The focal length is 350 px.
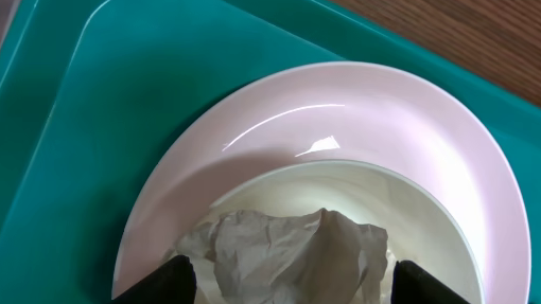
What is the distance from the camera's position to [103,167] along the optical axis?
14.4 cm

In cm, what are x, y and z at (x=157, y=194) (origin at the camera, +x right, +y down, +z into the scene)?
(-4.2, 1.6, 13.0)

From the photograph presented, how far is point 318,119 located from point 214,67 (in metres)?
0.050

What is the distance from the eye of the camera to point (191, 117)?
0.492ft

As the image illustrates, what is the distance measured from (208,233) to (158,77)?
0.252 ft

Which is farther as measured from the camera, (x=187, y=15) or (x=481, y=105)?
(x=481, y=105)

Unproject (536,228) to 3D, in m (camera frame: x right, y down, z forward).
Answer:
(0.152, 0.044, 0.185)

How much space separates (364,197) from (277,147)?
45 millimetres

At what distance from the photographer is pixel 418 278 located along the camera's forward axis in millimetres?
78

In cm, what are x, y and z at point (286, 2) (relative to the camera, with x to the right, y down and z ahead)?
(0.7, -6.4, 14.7)

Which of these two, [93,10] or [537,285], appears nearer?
[93,10]

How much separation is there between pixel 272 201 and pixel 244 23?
0.259ft

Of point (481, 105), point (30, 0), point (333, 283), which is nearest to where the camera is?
point (333, 283)

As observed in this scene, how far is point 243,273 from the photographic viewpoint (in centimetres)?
9.3

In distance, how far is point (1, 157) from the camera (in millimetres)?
131

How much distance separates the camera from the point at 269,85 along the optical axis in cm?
13.4

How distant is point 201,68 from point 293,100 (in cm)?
4.3

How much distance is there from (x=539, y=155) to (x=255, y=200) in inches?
6.48

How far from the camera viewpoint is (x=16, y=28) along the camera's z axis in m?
0.124

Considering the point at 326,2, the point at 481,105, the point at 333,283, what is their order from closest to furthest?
the point at 333,283, the point at 326,2, the point at 481,105

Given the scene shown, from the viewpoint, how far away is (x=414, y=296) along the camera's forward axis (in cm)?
7.8

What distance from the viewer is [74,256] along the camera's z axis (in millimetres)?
143

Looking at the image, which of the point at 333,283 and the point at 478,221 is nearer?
the point at 333,283
